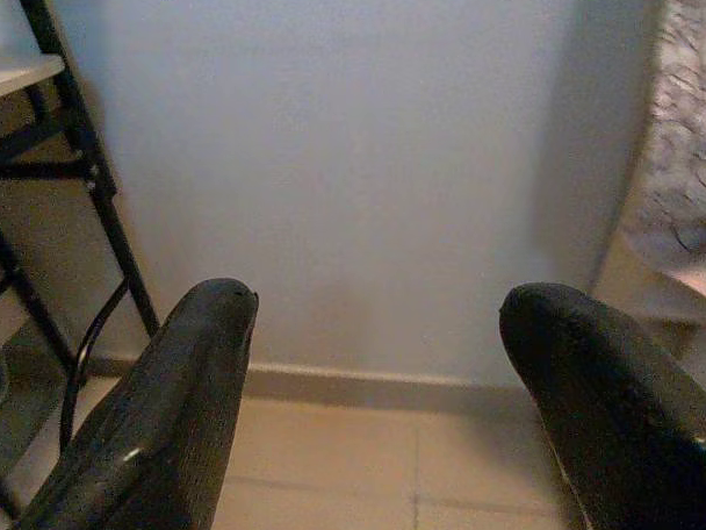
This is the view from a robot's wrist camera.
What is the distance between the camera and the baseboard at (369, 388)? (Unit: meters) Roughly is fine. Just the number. 0.94
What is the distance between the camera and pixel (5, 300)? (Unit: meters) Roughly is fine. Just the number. 0.73
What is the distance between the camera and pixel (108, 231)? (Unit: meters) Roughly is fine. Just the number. 0.72
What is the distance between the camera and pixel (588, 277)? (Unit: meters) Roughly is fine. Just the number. 0.72
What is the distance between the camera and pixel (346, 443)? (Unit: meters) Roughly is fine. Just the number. 0.86
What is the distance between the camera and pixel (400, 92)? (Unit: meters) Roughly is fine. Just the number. 0.61
